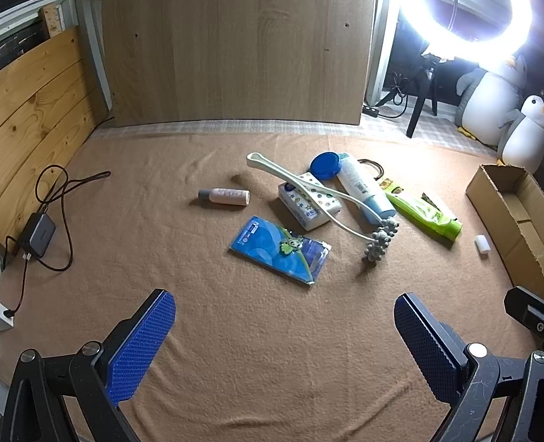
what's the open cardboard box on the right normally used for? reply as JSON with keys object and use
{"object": "cardboard box", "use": "storing or carrying things"}
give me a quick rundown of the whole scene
A table covered in brown cloth or paper has a loose group of small items near its middle and back, including a blue packet, a green packet and a white forked tool with grey knobbly ends. Black cables lie on the left, and an open cardboard box and penguin plush toys are on the right. A wooden board stands behind the table, with a bright ring light at the top right.
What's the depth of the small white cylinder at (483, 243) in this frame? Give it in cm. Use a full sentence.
The scene depth at the small white cylinder at (483, 243) is 30.6 cm.
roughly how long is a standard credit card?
About 8.6 cm
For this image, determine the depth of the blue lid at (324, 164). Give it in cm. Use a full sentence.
The picture puts the blue lid at (324, 164) at a depth of 39.5 cm.
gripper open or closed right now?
The gripper is open, with its two fingers spread wide apart.
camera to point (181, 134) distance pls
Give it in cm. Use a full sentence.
The camera's distance to point (181, 134) comes out to 48.4 cm.
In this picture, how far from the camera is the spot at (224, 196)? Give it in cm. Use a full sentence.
The camera sees the spot at (224, 196) at a depth of 36.1 cm.
